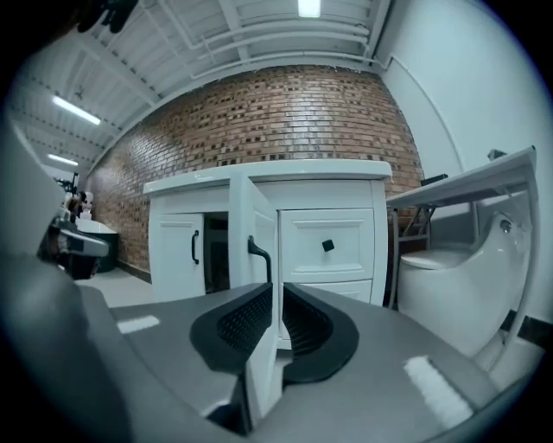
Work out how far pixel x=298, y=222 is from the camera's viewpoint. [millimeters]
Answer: 378
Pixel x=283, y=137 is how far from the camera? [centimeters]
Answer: 89.0
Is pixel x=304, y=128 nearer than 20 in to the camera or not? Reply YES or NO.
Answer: NO
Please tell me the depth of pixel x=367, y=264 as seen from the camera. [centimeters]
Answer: 33.5
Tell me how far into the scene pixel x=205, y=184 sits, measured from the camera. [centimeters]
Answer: 41.9
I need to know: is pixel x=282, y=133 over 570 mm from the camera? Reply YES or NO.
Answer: YES
